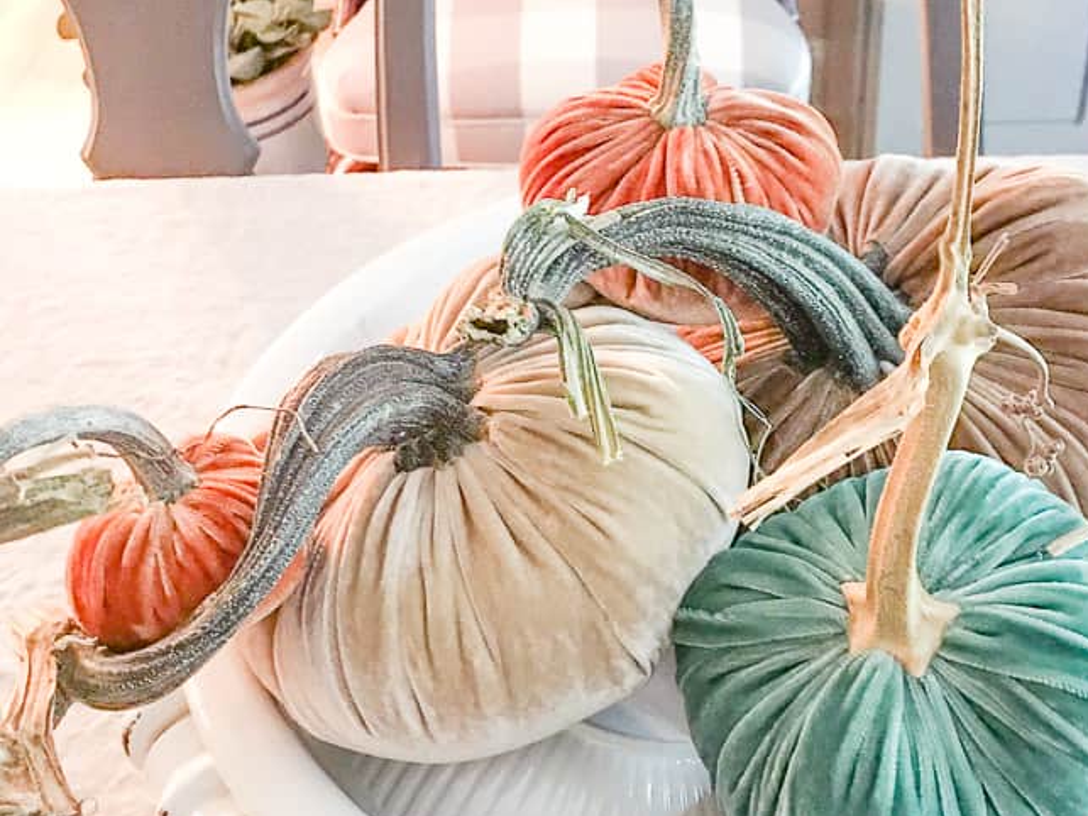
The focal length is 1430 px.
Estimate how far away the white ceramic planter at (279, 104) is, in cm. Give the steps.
Edges: (303, 50), (321, 172)
Physical size ≈ 12.4 cm
Apparent size = sqrt((321 - 303)^2 + (172 - 50)^2) = 123 px
Depth = focal length * physical size / apparent size = 1430 * 12.4 / 123 = 144.2 cm
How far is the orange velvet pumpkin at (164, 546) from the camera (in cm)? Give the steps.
Edges: (69, 610), (262, 462)
Physical size ≈ 4.2 cm
Apparent size = sqrt((262 - 69)^2 + (610 - 462)^2) = 243 px
Depth = focal length * physical size / apparent size = 1430 * 4.2 / 243 = 24.7 cm
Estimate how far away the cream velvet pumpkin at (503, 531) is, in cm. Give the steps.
Edges: (657, 322), (378, 758)
Physical size ≈ 9.3 cm
Apparent size = sqrt((657 - 378)^2 + (758 - 322)^2) = 518 px
Depth = focal length * physical size / apparent size = 1430 * 9.3 / 518 = 25.7 cm
